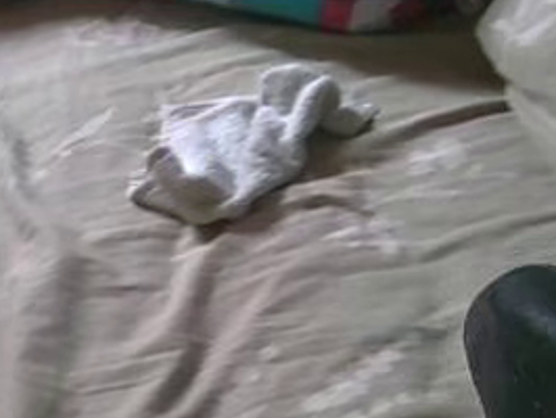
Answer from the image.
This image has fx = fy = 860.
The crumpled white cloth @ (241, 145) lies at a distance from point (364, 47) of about 173 mm.
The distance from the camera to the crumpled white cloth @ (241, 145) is 644 mm.
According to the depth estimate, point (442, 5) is 730 mm from the camera.
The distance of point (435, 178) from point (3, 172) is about 359 mm.
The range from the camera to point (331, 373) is 471 mm.
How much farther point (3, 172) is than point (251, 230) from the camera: 115 mm.
